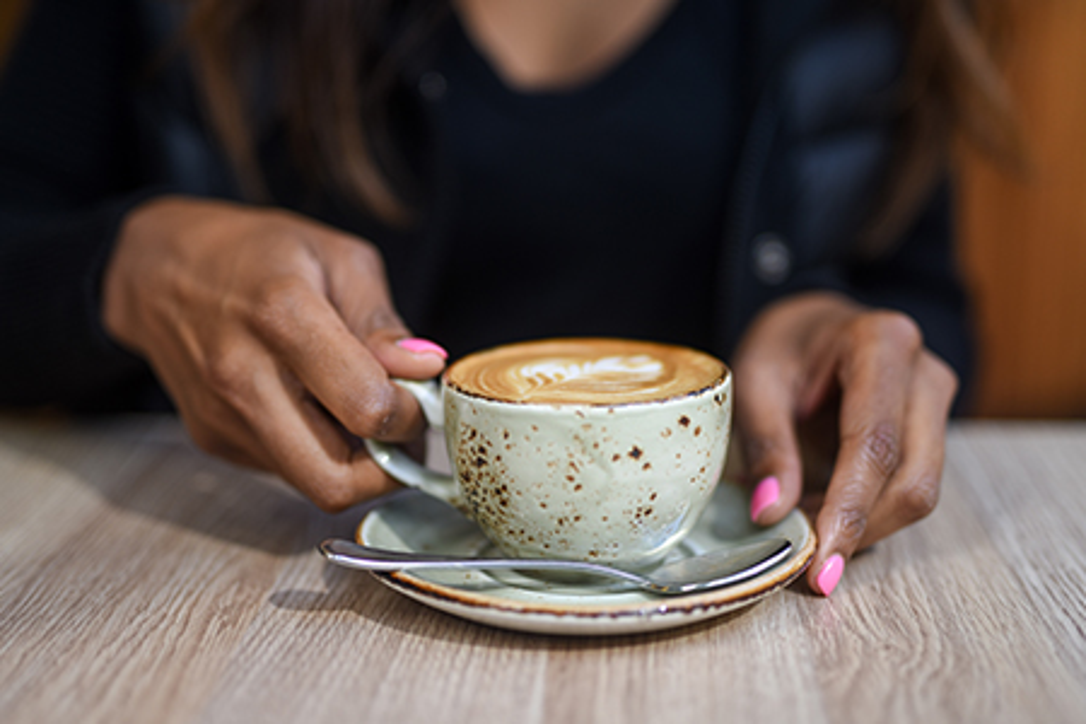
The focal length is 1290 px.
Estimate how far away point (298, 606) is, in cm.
41.6
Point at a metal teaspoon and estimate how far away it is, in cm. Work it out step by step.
Position in the image: (652, 582)
Edges: (319, 549), (783, 558)
Size in the image = sqrt((783 - 319)**2 + (558 - 549)**2) = 464 px
True size ~ 14.5 cm
Depth = focal length * true size / size in the image = 1290 * 14.5 / 464 = 40.3 cm
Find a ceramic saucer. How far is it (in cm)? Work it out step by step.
Position in the image: (575, 599)
Edges: (377, 575), (797, 575)
Size in the image = 797 - 377 = 420 px
True size ~ 12.9 cm
Depth = focal length * true size / size in the image = 1290 * 12.9 / 420 = 39.6 cm
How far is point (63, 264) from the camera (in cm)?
58.0
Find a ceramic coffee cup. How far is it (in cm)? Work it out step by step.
Position in the image: (575, 445)
Edges: (368, 445), (725, 445)
Size in the image = 725 - 368 = 357 px
True size ~ 11.0 cm
Depth = focal length * true size / size in the image = 1290 * 11.0 / 357 = 39.7 cm
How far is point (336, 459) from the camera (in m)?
0.448
